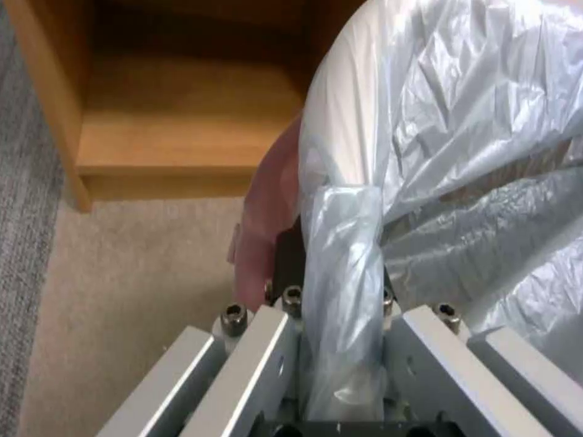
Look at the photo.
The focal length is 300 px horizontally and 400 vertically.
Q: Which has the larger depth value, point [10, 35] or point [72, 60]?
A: point [10, 35]
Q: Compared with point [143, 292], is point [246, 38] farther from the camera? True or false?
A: True
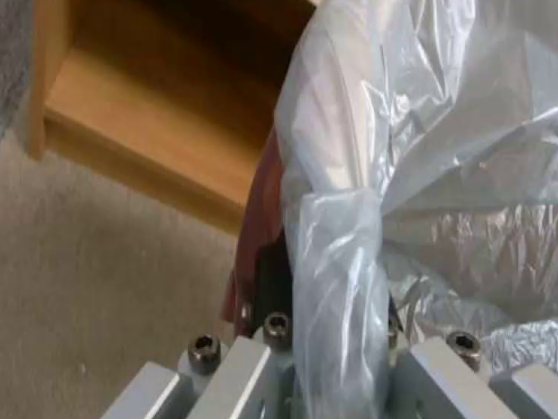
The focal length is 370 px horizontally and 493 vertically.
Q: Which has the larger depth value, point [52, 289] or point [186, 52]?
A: point [186, 52]
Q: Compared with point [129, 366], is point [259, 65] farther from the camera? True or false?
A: True
